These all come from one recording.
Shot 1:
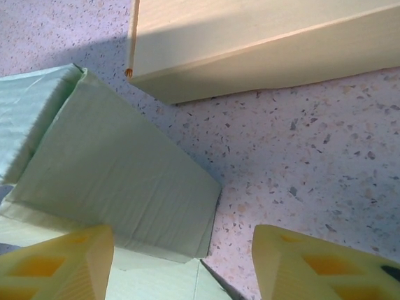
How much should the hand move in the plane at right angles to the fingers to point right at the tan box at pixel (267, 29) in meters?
About 0.033 meters right and 0.063 meters up.
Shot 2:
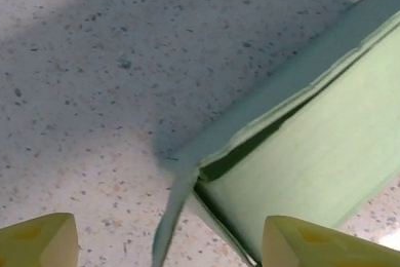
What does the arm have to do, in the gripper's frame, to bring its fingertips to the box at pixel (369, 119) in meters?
Move 0.061 meters right, 0.009 meters up and 0.037 meters forward.
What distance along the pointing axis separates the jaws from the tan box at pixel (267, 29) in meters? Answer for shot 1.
I'd say 0.045 meters.
